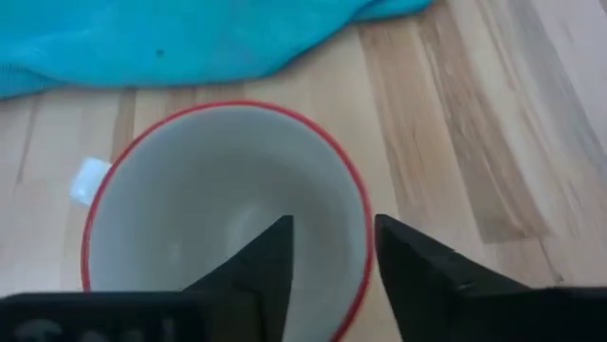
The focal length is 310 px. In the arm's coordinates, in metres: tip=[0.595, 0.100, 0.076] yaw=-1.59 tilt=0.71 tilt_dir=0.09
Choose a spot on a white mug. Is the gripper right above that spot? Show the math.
White mug: at (234, 165)
Where the gripper would land: (334, 250)
Offset right in the picture ≈ -0.038 m
Offset up in the picture ≈ 0.024 m
Picture right, in the arm's axes = (cos(yaw), sin(yaw)) = (cos(-1.59), sin(-1.59)) = (-0.019, -1.000)
Picture up, in the arm's axes = (-sin(yaw), cos(yaw)) = (1.000, -0.019)
Move = offset right × picture right + offset up × picture up = -0.038 × (-0.019, -1.000) + 0.024 × (1.000, -0.019) = (0.025, 0.038) m
Target = tip + move = (0.595, 0.100) + (0.025, 0.038) = (0.620, 0.138) m
Length of the move = √(0.025² + 0.038²) = 0.045 m
Lined up (within 0.02 m)? 0.045 ≥ 0.02, so no
